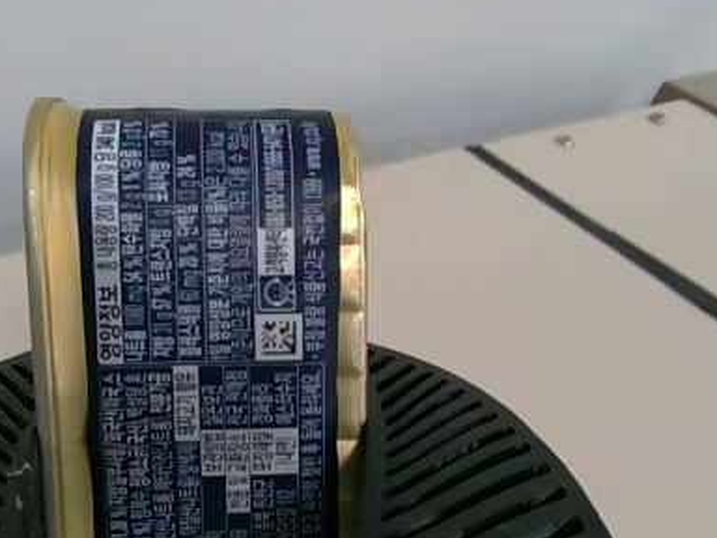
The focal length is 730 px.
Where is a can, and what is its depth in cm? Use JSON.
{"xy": [196, 236], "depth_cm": 10.0}
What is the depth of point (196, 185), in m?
0.100
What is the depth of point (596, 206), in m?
0.452
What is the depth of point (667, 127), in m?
0.564
